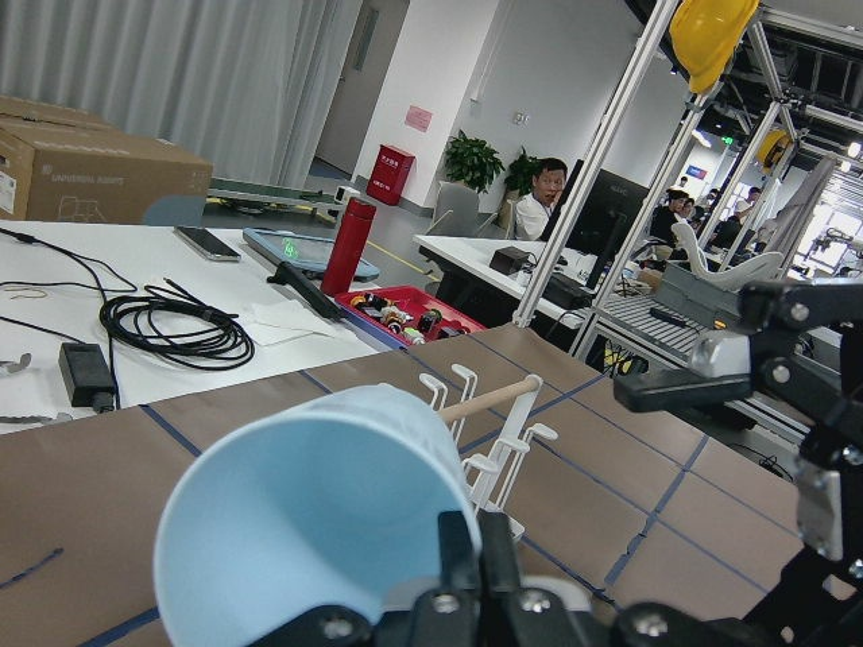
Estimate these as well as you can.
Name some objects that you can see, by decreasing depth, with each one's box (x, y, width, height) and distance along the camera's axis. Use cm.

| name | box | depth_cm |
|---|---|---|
| smartphone | [174, 226, 66, 35] | 137.7 |
| red tray | [334, 286, 151, 62] | 137.4 |
| red cylindrical bottle | [321, 198, 55, 99] | 134.0 |
| black cable | [100, 279, 155, 92] | 100.5 |
| black power adapter | [59, 342, 57, 70] | 74.9 |

